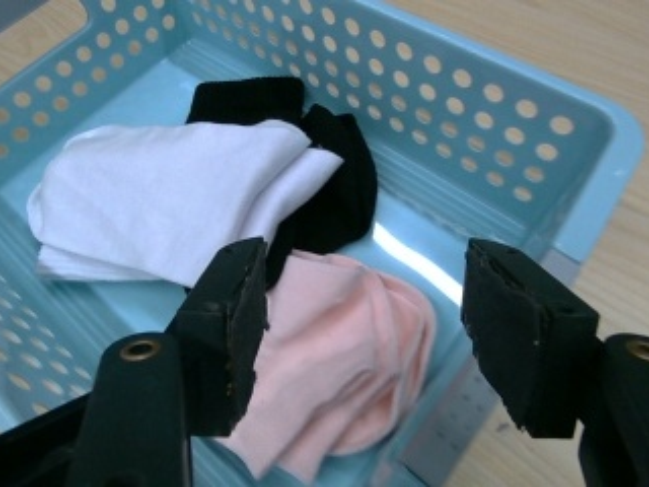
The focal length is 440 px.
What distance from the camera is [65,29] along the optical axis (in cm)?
34.6

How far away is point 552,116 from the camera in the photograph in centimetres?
17.1

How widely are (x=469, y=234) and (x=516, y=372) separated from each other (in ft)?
0.53

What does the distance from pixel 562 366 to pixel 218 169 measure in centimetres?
16.9

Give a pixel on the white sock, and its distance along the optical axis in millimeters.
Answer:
(161, 199), 208 millimeters

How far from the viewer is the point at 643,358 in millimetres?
63

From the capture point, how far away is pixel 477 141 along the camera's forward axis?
8.11 inches

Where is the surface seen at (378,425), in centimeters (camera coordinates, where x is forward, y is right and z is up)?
(18.2, 2.2, -7.5)

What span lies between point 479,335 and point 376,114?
177 millimetres

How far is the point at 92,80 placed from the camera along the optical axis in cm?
27.9

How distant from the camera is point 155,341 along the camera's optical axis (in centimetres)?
6.8

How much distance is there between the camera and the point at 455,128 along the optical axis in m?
0.21

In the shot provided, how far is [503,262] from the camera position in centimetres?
8.6

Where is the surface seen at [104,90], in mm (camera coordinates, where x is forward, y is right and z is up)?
(288, -144, 100)

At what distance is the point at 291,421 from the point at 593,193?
13.8 cm

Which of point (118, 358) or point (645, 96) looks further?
point (645, 96)

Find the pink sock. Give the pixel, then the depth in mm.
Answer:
[345,343], 188 mm

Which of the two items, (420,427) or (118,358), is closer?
(118,358)

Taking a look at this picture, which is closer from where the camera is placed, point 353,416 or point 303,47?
point 353,416
